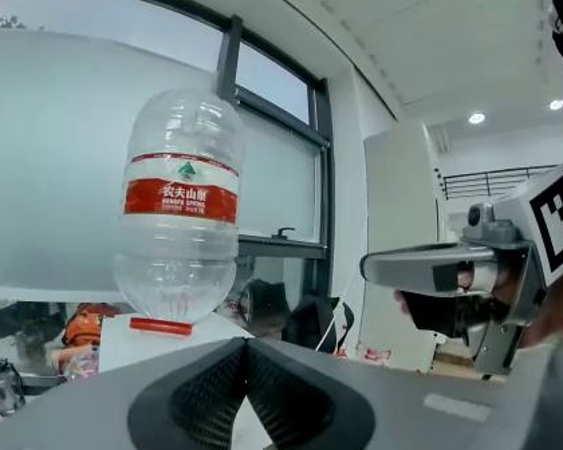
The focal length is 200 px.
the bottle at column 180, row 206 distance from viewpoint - 10.7 inches
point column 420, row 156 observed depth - 44.0 inches
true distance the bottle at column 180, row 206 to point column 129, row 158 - 5.8 inches
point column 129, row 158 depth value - 11.2 inches
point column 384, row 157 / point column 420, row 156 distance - 8.9 inches
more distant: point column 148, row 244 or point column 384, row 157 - point column 384, row 157
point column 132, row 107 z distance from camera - 26.3 inches
